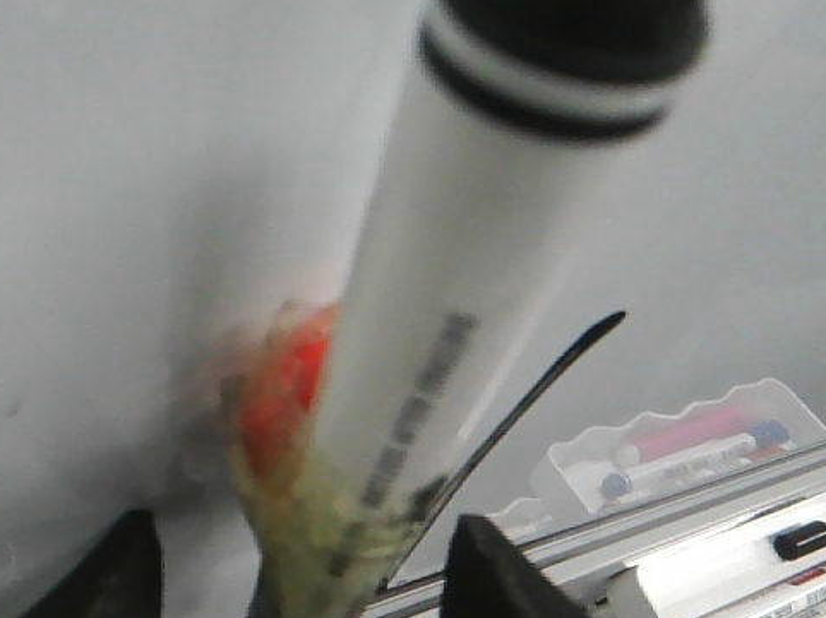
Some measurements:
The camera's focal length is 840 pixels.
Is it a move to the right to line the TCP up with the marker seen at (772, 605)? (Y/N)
Y
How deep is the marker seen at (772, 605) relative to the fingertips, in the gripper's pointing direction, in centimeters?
Roughly 26.1 cm.
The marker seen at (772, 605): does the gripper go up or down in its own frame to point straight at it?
Down.
